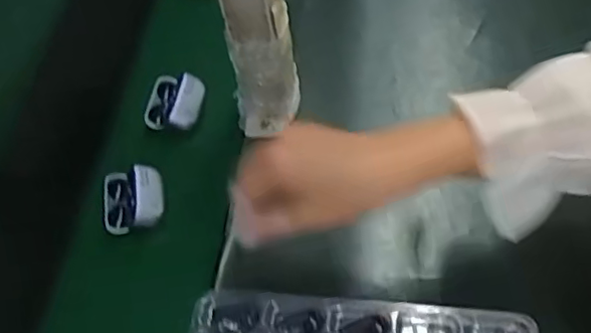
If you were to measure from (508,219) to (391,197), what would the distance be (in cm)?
8.1

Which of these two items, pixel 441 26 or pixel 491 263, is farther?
pixel 441 26

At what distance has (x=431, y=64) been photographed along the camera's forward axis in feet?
2.043

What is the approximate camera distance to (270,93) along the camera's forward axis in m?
0.582

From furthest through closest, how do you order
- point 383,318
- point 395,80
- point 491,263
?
point 395,80, point 491,263, point 383,318

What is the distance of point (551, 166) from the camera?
0.385 meters

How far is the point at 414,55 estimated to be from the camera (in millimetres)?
632

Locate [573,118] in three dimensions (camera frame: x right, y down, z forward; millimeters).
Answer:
(168, -29, 370)

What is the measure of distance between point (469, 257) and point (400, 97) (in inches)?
6.76

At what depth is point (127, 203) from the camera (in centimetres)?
57.8

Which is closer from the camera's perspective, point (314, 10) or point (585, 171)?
point (585, 171)

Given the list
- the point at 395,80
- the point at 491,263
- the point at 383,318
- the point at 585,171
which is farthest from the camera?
the point at 395,80

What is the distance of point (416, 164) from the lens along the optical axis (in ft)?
1.262

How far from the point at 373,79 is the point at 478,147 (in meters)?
0.253

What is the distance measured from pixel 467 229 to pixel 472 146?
0.174 m

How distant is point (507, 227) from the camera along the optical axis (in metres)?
0.409

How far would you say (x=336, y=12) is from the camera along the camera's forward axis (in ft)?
2.201

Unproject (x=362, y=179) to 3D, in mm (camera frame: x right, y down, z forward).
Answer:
(42, 8, 388)

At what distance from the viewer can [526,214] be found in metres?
0.407

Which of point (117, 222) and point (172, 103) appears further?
point (172, 103)

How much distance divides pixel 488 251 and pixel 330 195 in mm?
201

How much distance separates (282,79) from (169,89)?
140 millimetres

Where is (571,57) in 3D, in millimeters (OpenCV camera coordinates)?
(180, -71, 400)
